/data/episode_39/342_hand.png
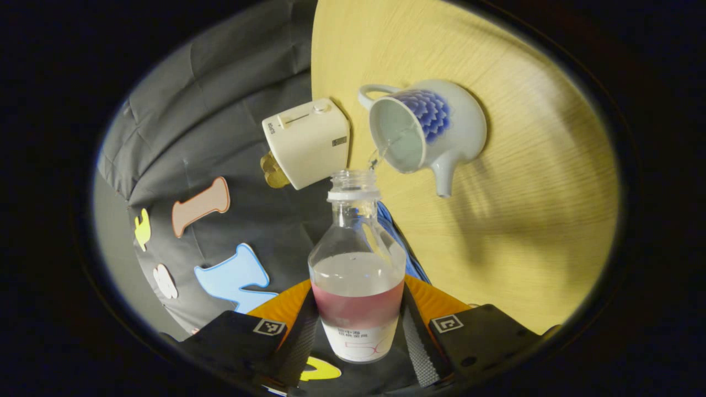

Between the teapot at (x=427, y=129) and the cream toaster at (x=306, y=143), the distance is 265 millimetres.
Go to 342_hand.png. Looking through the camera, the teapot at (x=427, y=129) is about 92 millimetres away.
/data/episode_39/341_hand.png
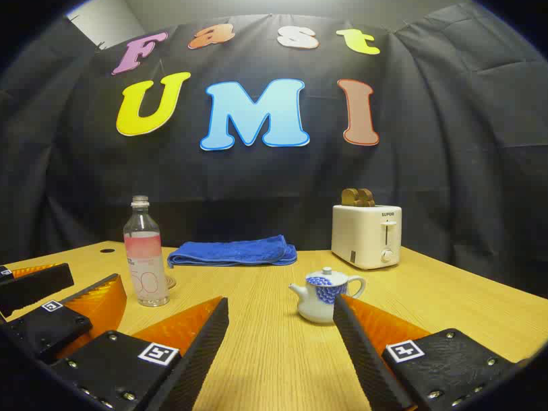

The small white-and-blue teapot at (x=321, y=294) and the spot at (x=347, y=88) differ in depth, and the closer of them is the small white-and-blue teapot at (x=321, y=294).
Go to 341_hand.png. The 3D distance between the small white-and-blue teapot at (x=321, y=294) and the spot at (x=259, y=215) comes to 443 millimetres.
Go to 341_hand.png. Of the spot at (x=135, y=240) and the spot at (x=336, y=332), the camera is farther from the spot at (x=135, y=240).
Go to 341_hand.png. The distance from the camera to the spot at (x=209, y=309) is 124 millimetres.
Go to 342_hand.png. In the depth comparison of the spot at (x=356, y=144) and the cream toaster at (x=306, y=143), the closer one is the cream toaster at (x=306, y=143).
